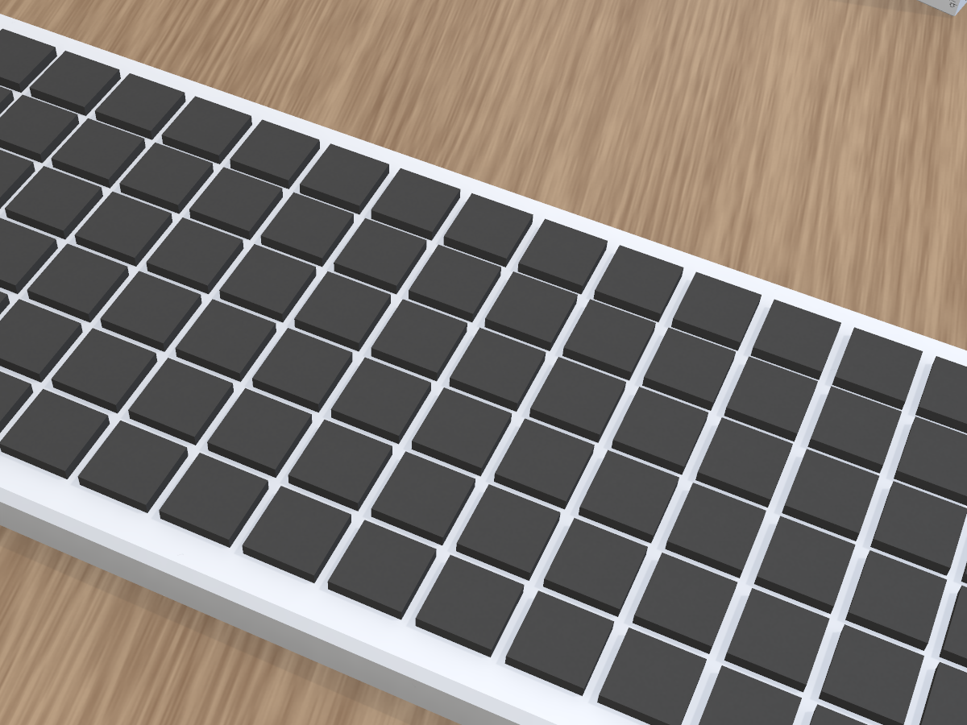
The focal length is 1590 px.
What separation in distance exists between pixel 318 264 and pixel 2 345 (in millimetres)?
73

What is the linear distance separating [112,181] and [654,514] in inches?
6.08

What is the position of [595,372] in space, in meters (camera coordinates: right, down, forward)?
(0.025, 0.002, 0.347)

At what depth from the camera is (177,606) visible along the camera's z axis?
32.4cm

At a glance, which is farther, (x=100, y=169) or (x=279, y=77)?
(x=279, y=77)

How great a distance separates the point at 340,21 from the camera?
0.446m

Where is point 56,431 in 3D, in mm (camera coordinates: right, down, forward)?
(-89, 14, 330)

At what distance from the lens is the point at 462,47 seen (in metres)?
0.441

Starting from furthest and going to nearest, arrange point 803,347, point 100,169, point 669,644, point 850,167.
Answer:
point 850,167
point 100,169
point 803,347
point 669,644

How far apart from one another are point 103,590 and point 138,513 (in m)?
0.019

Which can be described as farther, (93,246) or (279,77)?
(279,77)

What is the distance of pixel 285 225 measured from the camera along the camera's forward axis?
0.371 metres

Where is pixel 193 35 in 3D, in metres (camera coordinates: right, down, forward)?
(-0.080, -0.090, 0.438)

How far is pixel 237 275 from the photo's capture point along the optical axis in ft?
1.180

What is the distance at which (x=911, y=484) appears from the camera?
33.6cm

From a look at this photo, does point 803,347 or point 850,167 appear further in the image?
point 850,167

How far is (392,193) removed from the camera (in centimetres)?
37.9

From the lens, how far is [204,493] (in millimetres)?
322

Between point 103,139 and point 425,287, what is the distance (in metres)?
0.091

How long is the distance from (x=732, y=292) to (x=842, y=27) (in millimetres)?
130

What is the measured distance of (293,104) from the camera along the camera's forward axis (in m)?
0.423

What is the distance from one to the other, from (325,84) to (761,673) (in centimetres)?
20.6

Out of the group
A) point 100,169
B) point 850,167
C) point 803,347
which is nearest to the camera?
point 803,347
